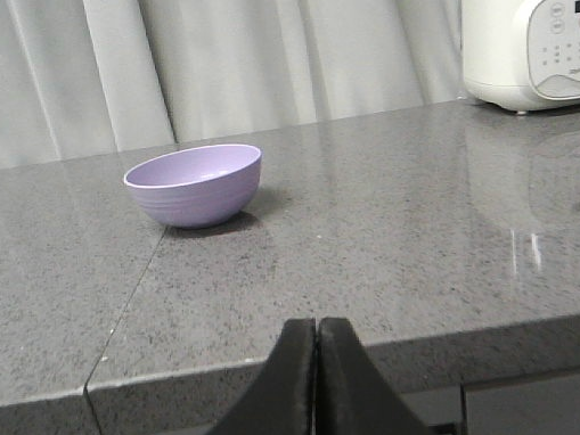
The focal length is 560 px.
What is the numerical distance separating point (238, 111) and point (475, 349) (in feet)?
2.241

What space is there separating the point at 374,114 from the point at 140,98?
37.6 cm

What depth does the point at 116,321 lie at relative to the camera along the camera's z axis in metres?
0.409

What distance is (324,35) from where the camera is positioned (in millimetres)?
905

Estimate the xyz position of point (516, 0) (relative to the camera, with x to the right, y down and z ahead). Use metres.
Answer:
(0.279, -0.268, 0.686)

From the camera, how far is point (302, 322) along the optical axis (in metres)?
0.111

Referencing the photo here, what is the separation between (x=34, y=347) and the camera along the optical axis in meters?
0.395

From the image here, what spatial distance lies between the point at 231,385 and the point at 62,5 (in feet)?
2.467

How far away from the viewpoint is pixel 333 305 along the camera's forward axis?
0.379 metres

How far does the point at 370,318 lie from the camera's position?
0.358 metres

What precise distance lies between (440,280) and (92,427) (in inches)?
9.44

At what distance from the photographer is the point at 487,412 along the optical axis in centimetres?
36.6

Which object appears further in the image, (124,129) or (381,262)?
(124,129)

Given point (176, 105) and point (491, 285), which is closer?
point (491, 285)

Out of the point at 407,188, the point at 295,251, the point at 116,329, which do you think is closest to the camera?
the point at 116,329

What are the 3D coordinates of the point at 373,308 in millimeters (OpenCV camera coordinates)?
(55, 60, 368)

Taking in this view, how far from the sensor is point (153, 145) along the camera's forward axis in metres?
0.946

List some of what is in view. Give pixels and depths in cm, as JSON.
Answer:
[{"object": "white cooker", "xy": [549, 34], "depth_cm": 68.1}]
